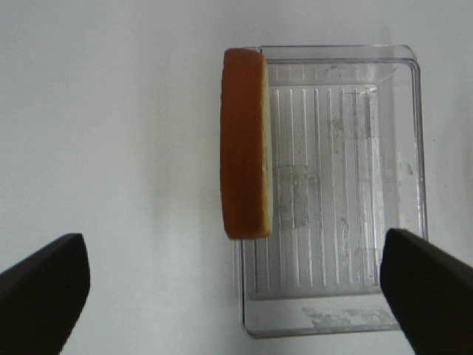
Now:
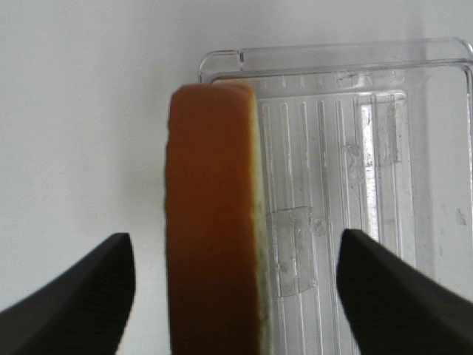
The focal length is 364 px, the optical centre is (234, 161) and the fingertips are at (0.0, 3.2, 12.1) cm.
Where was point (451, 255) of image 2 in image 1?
[405, 200]
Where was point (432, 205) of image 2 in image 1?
[396, 167]
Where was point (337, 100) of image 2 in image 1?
[327, 89]
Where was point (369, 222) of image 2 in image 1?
[349, 180]
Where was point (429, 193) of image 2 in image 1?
[392, 157]
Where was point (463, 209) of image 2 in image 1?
[411, 163]
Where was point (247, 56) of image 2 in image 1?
[265, 49]
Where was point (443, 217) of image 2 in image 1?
[400, 173]
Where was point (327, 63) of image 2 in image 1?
[319, 56]
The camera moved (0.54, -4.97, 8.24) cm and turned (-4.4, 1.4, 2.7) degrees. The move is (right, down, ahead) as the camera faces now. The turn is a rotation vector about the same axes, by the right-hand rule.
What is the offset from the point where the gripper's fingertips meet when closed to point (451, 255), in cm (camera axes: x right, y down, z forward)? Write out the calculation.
Match in image 1: (405, 200)
Lens distortion: small
Corrected for the turn = (405, 200) rotated by (4.4, -1.4, -2.7) degrees = (395, 164)
Shift in y = 164 - 255 = -91 px
Pixels from centre = 164 - 161 = 3 px
Depth = (focal length · move down - pixels from centre · move ahead) / shift = (364 · (-4.97) - 3 · 8.24) / (-91) = (-1809.08 - 24.72) / (-91) = -1833.8 / (-91) = 20.2 cm
Right of the camera ≈ 11.9 cm
Down from the camera ≈ 5.1 cm
Offset = (right, down, depth) - fingertips = (11.9, 5.1, 20.2) - (0.0, 3.2, 12.1) = (11.9, 1.9, 8.1) cm
Between the fingers? no
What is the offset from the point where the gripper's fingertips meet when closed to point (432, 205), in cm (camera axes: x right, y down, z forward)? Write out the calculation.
Match in image 1: (396, 167)
Lens distortion: small
Corrected for the turn = (396, 167) rotated by (4.4, -1.4, -2.7) degrees = (385, 132)
Shift in y = 132 - 205 = -73 px
Pixels from centre = 132 - 161 = -29 px
Depth = (focal length · move down - pixels from centre · move ahead) / shift = (364 · (-4.97) - (-29) · 8.24) / (-73) = (-1809.08 - (-238.96)) / (-73) = -1570.12 / (-73) = 21.5 cm
Right of the camera ≈ 11.5 cm
Down from the camera ≈ 2.6 cm
Offset = (right, down, depth) - fingertips = (11.5, 2.6, 21.5) - (0.0, 3.2, 12.1) = (11.5, -0.6, 9.4) cm
Between the fingers? no
